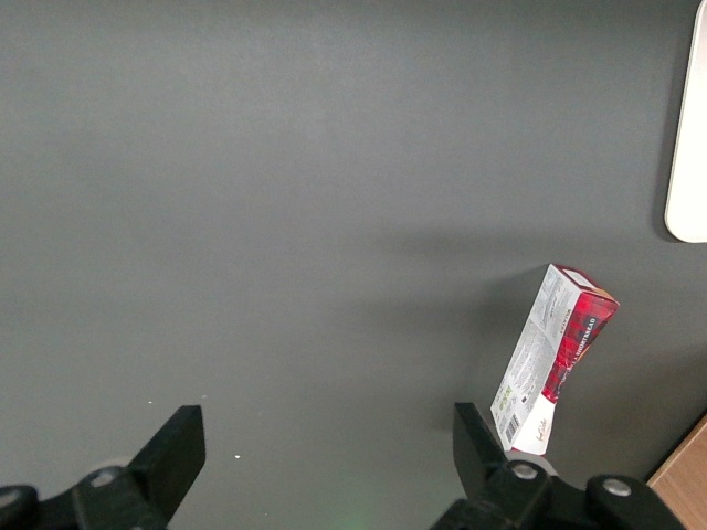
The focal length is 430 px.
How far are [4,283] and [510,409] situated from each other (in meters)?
0.683

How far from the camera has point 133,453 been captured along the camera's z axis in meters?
0.649

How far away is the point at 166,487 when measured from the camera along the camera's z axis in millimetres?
119

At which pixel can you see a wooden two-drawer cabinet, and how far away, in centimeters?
[685, 480], 54.3 centimeters

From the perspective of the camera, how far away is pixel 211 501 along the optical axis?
666 mm

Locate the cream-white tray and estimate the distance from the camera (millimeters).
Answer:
(690, 133), 458 millimeters

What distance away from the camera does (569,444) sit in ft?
1.929

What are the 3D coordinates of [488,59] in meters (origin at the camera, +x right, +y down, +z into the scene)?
(0.141, -0.227, 0.456)

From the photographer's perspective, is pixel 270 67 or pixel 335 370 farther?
pixel 335 370

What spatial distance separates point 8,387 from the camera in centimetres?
62.9

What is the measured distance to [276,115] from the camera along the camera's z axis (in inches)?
19.28

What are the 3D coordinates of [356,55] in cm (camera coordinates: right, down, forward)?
(-0.1, -23.4, 46.5)

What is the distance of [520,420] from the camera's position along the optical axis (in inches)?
18.97

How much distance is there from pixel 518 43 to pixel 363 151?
19.8cm

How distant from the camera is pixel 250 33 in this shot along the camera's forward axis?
18.37 inches

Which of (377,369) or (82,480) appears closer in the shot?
(82,480)

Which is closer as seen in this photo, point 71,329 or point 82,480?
point 82,480

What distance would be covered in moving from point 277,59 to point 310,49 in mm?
39

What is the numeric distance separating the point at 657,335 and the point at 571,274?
159 mm

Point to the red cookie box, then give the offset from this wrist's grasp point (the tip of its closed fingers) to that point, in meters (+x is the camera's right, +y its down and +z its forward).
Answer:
[552,358], offset (0.219, 0.040, 0.287)
